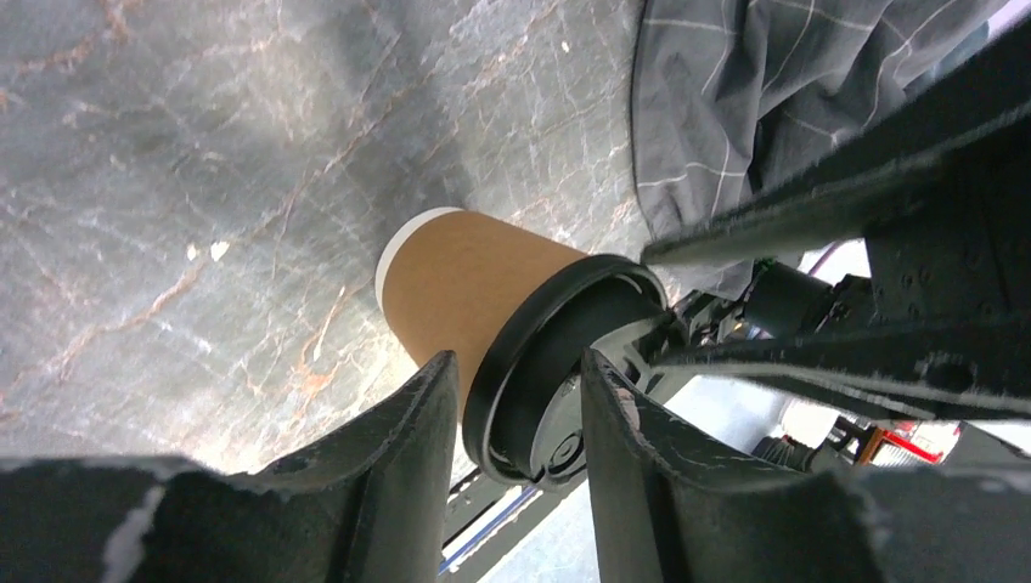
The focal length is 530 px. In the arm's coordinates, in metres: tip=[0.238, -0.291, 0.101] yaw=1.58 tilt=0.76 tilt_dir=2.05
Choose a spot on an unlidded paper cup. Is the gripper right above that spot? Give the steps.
Unlidded paper cup: at (463, 266)
Where the gripper would land: (510, 353)
Error right in the picture ≈ 0.012 m, after correcting for the viewing angle (in raw pixels, the point is left of the landing spot)
Error up in the picture ≈ 0.008 m
Picture right, in the arm's axes = (cos(yaw), sin(yaw)) = (cos(1.58), sin(1.58)) = (-0.009, 1.000)
Picture up, in the arm's axes = (-sin(yaw), cos(yaw)) = (-1.000, -0.009)
Move = error right × picture right + error up × picture up = 0.012 × (-0.009, 1.000) + 0.008 × (-1.000, -0.009) = (-0.008, 0.012) m
Goal = tip + move = (0.238, -0.291) + (-0.008, 0.012) = (0.230, -0.279) m
Distance to move = √((-0.008)² + 0.012²) = 0.014 m
Lined up (within 0.02 m)? 0.014 < 0.02, so yes
